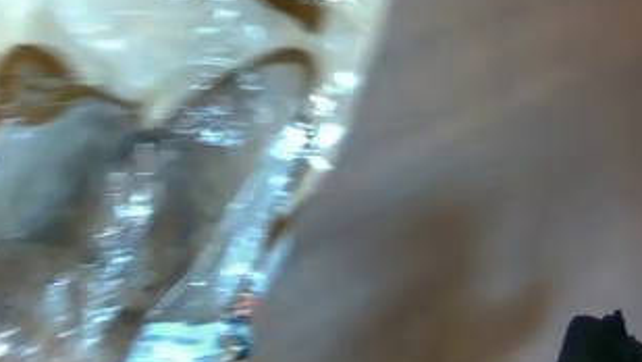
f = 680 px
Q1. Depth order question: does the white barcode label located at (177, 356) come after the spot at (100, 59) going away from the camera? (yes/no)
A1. yes

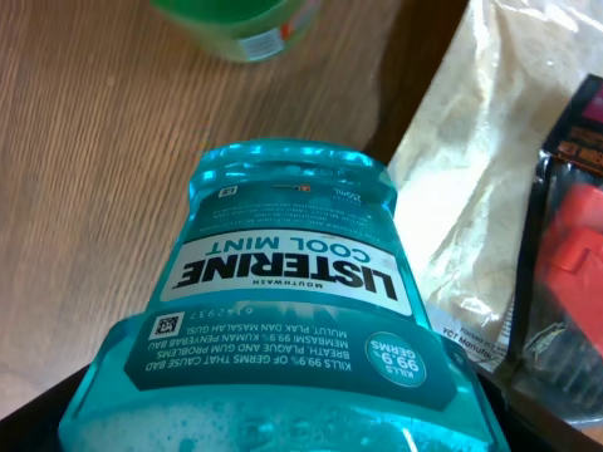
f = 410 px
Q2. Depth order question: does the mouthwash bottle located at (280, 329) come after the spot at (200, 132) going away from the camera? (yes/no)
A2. no

